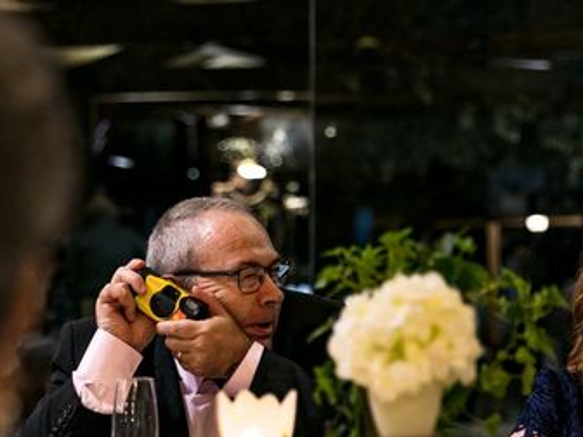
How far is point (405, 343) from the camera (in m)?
1.961
